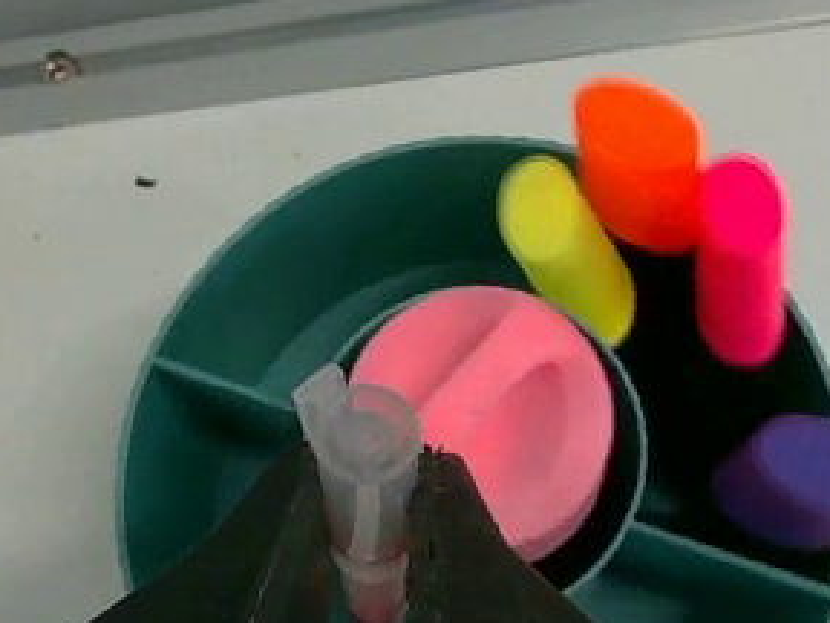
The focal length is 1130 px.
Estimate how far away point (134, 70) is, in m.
0.392
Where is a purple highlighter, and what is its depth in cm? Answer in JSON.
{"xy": [805, 480], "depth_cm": 18.6}
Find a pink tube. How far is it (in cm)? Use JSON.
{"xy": [742, 200], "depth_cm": 19.3}
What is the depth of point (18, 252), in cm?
35.4
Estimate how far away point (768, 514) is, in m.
0.198
